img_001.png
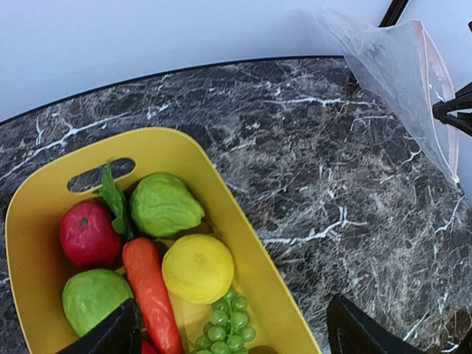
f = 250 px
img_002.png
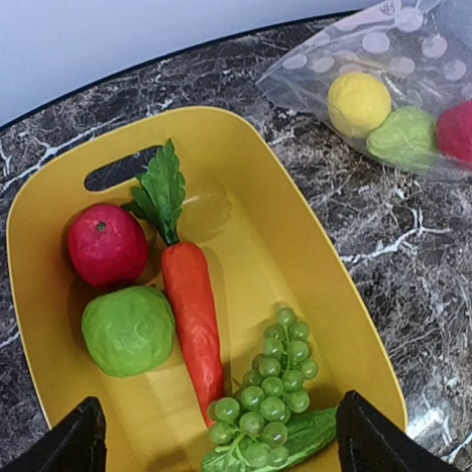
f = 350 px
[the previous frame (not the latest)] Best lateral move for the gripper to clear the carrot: right.
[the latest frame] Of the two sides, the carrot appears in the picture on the left.
